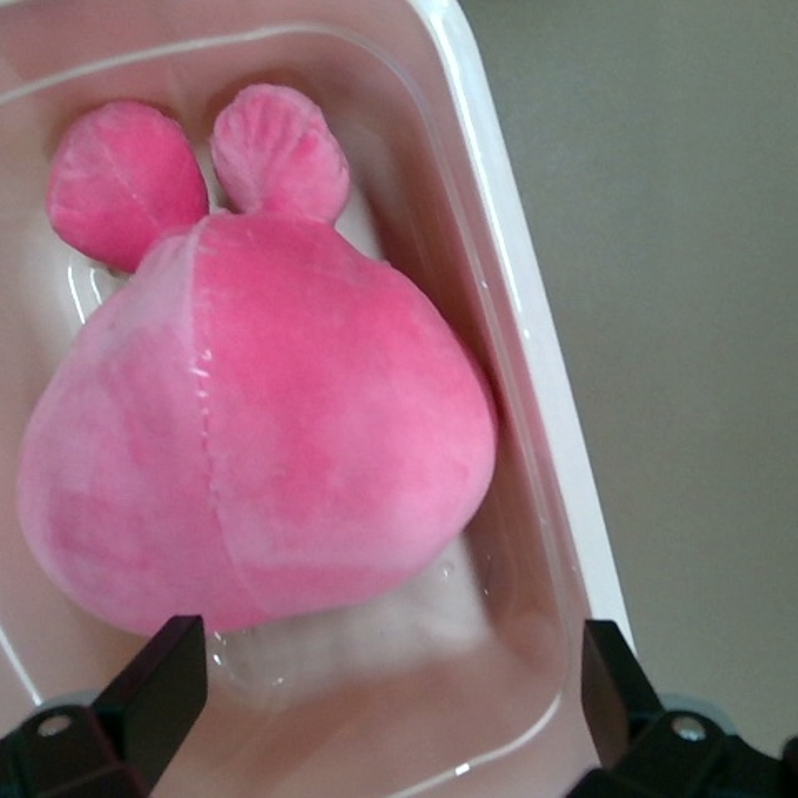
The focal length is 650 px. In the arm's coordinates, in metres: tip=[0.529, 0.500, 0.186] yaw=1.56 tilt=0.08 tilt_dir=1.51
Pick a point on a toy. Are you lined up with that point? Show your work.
Toy: pixel (256, 449)
Where the gripper would land: (397, 562)
Offset right in the image ≈ -0.041 m
Offset up in the image ≈ 0.043 m
Image right, in the arm's axes = (cos(yaw), sin(yaw)) = (cos(1.56), sin(1.56)) = (0.011, 1.000)
Image up, in the arm's axes = (-sin(yaw), cos(yaw)) = (-1.000, 0.011)
Move = offset right × image right + offset up × image up = -0.041 × (0.011, 1.000) + 0.043 × (-1.000, 0.011) = (-0.043, -0.041) m
Target = tip + move = (0.529, 0.500) + (-0.043, -0.041) = (0.486, 0.459) m
Distance to move = √((-0.043)² + (-0.041)²) = 0.059 m
Lined up (within 0.02 m)? 0.059 ≥ 0.02, so no
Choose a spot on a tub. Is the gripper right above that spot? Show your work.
Tub: pixel (524, 348)
Where the gripper would land: (397, 562)
Offset right in the image ≈ 0.041 m
Offset up in the image ≈ 0.071 m
Image right, in the arm's axes = (cos(yaw), sin(yaw)) = (cos(1.56), sin(1.56)) = (0.011, 1.000)
Image up, in the arm's axes = (-sin(yaw), cos(yaw)) = (-1.000, 0.011)
Move = offset right × image right + offset up × image up = 0.041 × (0.011, 1.000) + 0.071 × (-1.000, 0.011) = (-0.071, 0.042) m
Target = tip + move = (0.529, 0.500) + (-0.071, 0.042) = (0.458, 0.542) m
Distance to move = √((-0.071)² + 0.042²) = 0.082 m
Lined up (within 0.02 m)? 0.082 ≥ 0.02, so no
